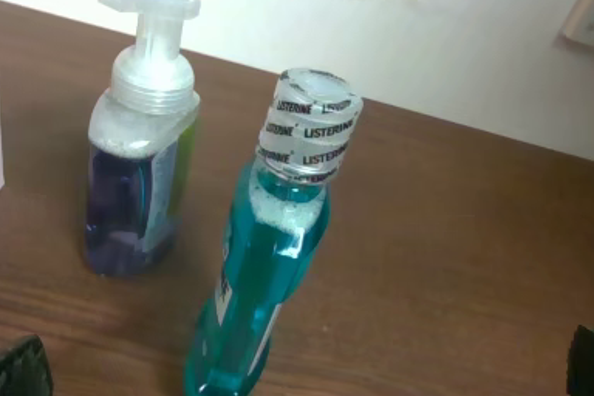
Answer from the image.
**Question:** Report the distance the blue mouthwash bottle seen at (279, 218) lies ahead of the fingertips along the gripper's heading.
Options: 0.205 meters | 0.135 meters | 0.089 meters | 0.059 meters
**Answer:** 0.089 meters

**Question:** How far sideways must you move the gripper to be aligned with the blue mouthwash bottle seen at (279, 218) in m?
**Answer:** 0.004 meters left

